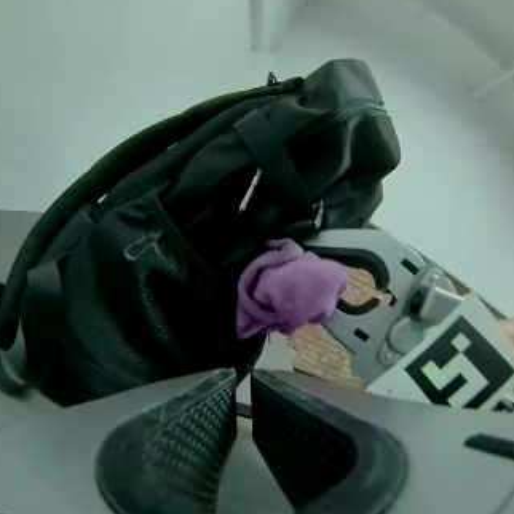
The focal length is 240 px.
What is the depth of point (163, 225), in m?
0.185
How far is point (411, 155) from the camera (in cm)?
161.0
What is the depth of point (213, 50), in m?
0.965
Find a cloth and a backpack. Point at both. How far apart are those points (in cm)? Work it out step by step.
Cloth: at (292, 288), depth ≈ 17.8 cm
Backpack: at (118, 291), depth ≈ 17.5 cm
Gap in the image plane ≈ 13.5 cm
Depth gap = 17.8 - 17.5 = 0.3 cm
Straight-line distance = √(gap in the image plane² + depth gap²) = √(13.5² + 0.3²) = 13.5 cm
